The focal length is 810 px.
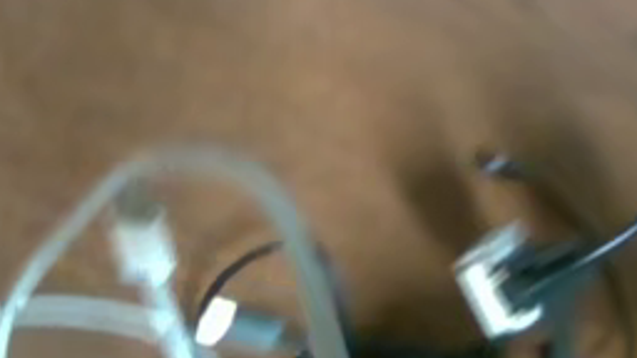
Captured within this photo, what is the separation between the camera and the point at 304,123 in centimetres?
45.4

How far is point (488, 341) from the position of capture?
1.388 feet

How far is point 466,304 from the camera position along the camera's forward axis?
0.474 metres

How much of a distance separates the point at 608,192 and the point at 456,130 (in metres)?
0.126

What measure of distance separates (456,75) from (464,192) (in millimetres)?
75

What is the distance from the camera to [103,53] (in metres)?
0.415

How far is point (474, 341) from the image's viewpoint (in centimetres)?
47.0

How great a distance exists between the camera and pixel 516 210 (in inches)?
19.81

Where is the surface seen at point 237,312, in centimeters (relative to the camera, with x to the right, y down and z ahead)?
(-4.0, 6.7, 41.7)

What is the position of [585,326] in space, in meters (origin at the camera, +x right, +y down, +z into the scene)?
(0.171, 0.094, 0.508)

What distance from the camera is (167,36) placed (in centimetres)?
43.0

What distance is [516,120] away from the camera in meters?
0.518

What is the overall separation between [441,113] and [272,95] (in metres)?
0.111

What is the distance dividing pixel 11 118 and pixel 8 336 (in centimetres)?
10.0

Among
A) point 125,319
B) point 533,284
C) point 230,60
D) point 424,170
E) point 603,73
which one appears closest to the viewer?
point 533,284

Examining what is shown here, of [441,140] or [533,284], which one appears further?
[441,140]

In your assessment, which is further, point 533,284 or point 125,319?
point 125,319

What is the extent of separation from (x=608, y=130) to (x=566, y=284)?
23.5cm

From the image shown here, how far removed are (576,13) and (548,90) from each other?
2.78 inches

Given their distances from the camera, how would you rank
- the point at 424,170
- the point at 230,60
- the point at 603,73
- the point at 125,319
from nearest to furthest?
1. the point at 125,319
2. the point at 230,60
3. the point at 424,170
4. the point at 603,73

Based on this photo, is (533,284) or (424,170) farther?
(424,170)

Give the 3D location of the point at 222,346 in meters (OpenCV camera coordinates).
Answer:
(-0.046, 0.082, 0.410)

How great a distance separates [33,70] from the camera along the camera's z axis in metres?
0.398
